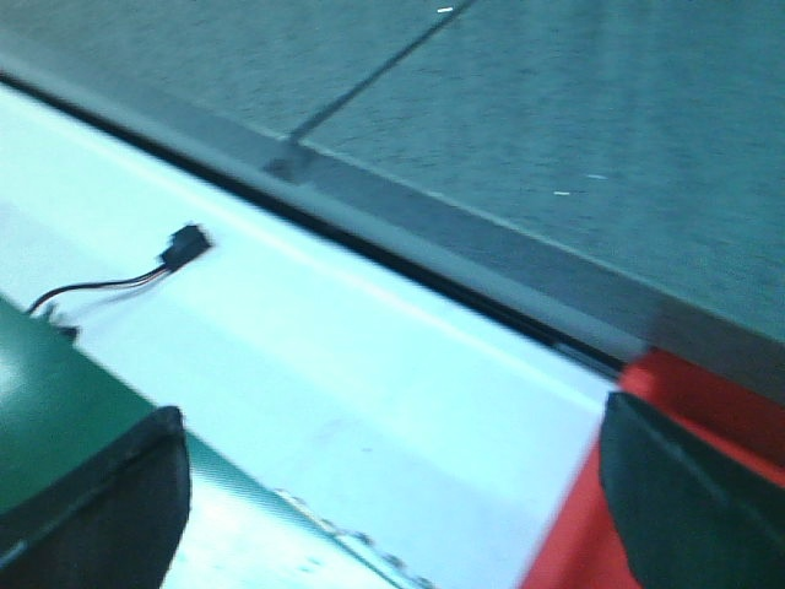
Next: overall length of the black connector at (189,242). Measure in m.
Answer: 0.035
To grasp the black connector at (189,242), what opening width is needed? Measure in m.
Answer: 0.022
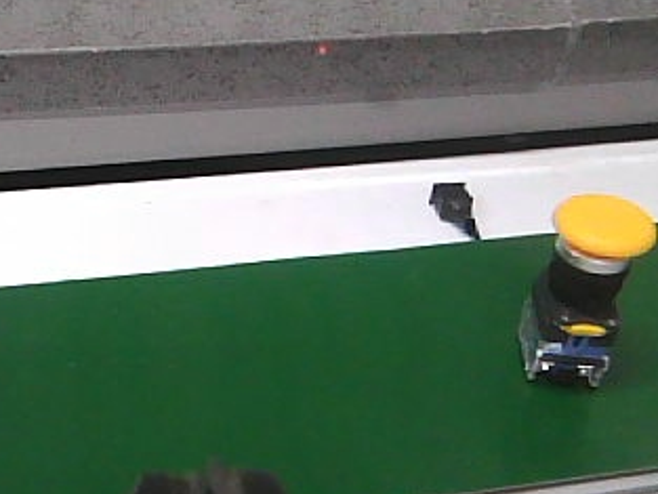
To grasp the yellow button at (602,225), what opening width is needed? Measure in m.
Answer: 0.036
